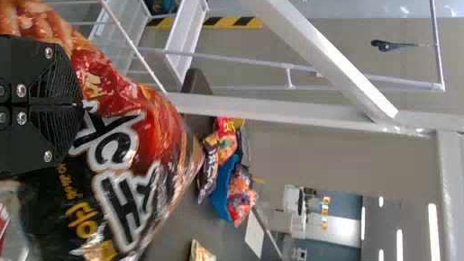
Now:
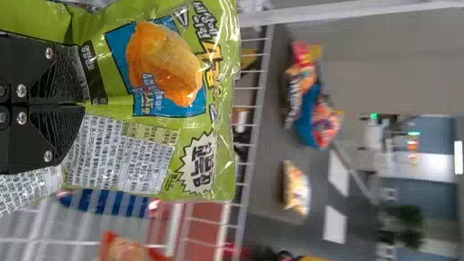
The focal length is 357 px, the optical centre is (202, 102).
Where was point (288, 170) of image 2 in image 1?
[196, 253]
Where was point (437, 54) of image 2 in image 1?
[356, 137]
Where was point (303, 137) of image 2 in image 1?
[217, 209]
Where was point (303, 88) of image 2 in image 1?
[221, 158]
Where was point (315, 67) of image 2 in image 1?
[237, 135]
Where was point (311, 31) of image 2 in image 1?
[237, 96]
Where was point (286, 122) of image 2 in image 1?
[200, 196]
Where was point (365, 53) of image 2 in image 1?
[288, 127]
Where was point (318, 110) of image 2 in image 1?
[235, 183]
